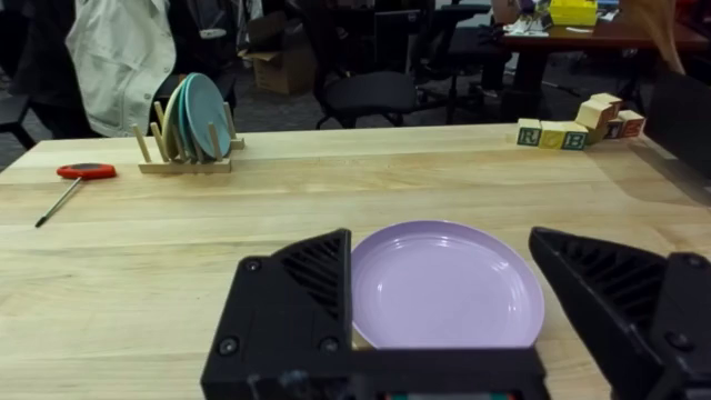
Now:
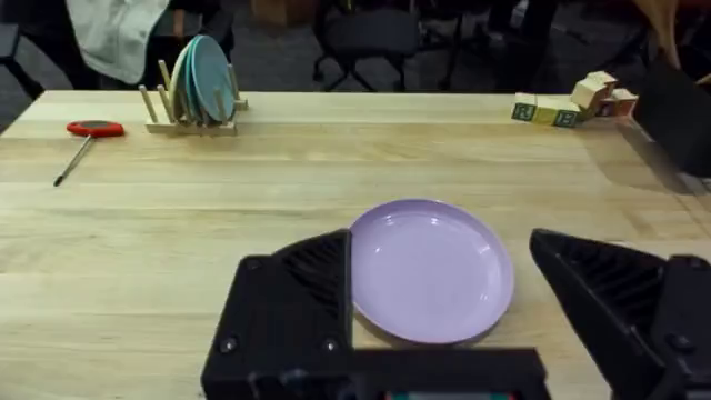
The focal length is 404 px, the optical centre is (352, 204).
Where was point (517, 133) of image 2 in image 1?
[524, 158]
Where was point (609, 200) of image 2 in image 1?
[634, 216]
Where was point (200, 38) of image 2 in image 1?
[194, 75]
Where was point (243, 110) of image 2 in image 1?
[240, 149]
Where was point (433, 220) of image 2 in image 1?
[445, 242]
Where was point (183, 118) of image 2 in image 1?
[178, 157]
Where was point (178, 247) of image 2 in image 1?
[162, 283]
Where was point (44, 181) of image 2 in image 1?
[26, 223]
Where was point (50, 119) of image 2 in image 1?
[42, 166]
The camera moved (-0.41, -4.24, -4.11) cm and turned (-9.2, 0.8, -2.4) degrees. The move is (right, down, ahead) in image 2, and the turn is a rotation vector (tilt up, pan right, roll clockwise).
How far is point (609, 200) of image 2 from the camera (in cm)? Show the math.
Match in image 1: (634, 216)
Lens distortion: small
With the camera's turn undone = (634, 216) rotated by (9.2, -0.8, 2.4) degrees = (628, 163)
Disparity in y = 163 - 200 = -37 px
Pixels from centre = 163 - 204 = -41 px
Depth = (focal length * move down - pixels from centre * move ahead) / disparity = (404 * (-4.24) - (-41) * (-4.11)) / (-37) = (-1712.96 - 168.51) / (-37) = -1881.47 / (-37) = 50.9 cm
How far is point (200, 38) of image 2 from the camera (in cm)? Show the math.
Match in image 1: (194, 75)
Lens distortion: small
With the camera's turn undone = (194, 75) rotated by (9.2, -0.8, 2.4) degrees = (184, -9)
Disparity in y = -9 - 38 = -47 px
Pixels from centre = -9 - 204 = -213 px
Depth = (focal length * move down - pixels from centre * move ahead) / disparity = (404 * (-4.24) - (-213) * (-4.11)) / (-47) = (-1712.96 - 875.43) / (-47) = -2588.39 / (-47) = 55.1 cm
